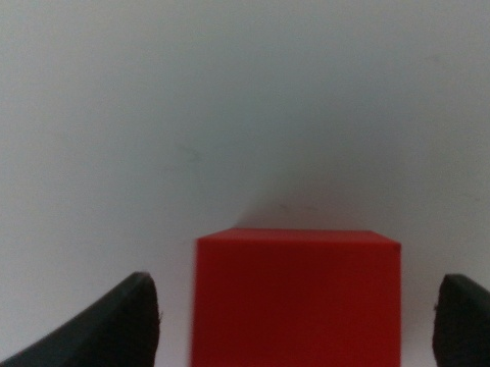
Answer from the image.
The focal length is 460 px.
In the end effector frame, what up/down move lines me up with the red cube? Tell me briefly.

7 millimetres up in the tool frame.

